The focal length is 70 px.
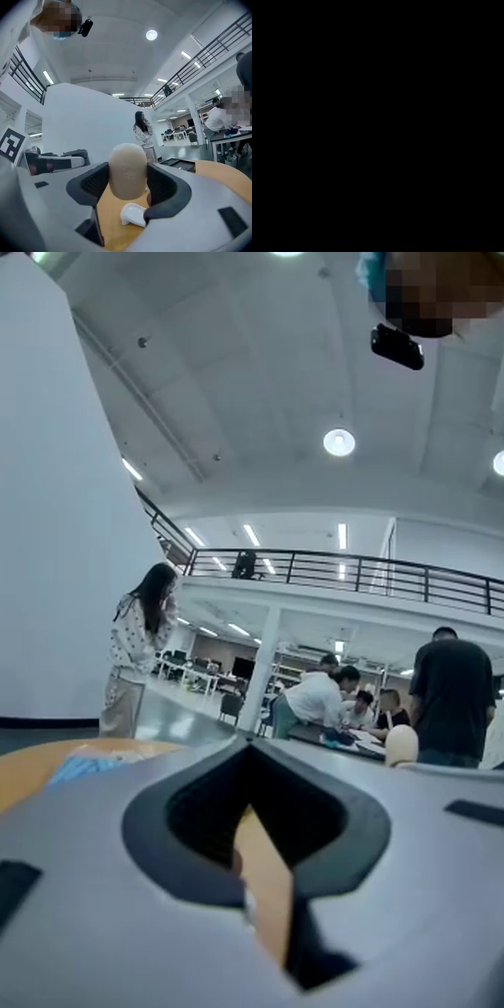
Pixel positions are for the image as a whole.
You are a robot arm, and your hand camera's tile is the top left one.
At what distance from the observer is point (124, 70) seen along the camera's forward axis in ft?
13.072

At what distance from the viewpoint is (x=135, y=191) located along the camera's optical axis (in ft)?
0.270

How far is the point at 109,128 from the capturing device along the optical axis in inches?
81.03

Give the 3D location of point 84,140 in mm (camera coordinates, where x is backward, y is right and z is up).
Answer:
(-1784, -1065, -386)

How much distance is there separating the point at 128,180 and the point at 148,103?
4.845 meters

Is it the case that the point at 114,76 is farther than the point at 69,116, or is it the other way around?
the point at 114,76

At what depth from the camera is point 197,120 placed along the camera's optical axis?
2.178 meters

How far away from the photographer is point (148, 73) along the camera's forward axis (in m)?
4.021

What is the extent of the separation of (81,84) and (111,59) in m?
2.528

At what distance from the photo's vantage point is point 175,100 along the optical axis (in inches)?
119.36

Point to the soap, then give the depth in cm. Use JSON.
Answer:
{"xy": [128, 170], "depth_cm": 8.4}

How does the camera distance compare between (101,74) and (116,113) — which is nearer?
(116,113)

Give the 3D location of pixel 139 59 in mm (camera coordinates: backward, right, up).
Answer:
(-3443, 772, 3870)

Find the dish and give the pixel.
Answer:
(133, 214)

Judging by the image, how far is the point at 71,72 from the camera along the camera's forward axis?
322.3cm

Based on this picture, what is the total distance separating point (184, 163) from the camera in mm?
462

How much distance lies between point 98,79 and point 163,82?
15.058 feet

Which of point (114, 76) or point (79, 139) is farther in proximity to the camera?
point (114, 76)

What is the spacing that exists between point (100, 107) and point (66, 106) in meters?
0.994
